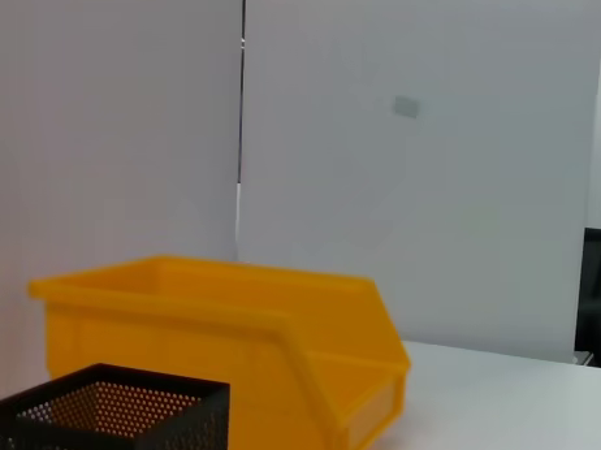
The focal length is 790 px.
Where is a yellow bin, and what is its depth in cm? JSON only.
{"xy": [307, 396], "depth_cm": 46.1}
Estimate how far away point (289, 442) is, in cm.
47.3
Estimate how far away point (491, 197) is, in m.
0.87
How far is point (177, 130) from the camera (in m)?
0.81
